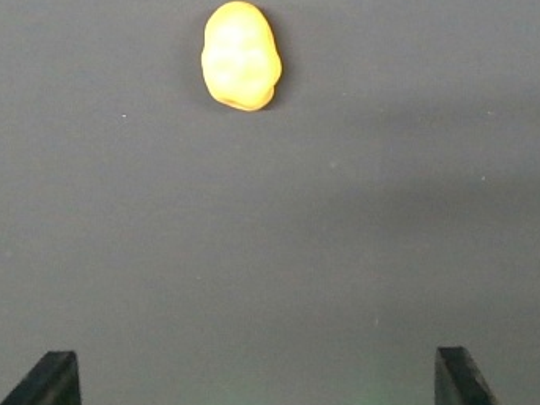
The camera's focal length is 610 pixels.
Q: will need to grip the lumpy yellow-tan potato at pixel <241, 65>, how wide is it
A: 6.5 cm
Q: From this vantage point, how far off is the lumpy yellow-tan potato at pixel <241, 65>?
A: 51.0 cm
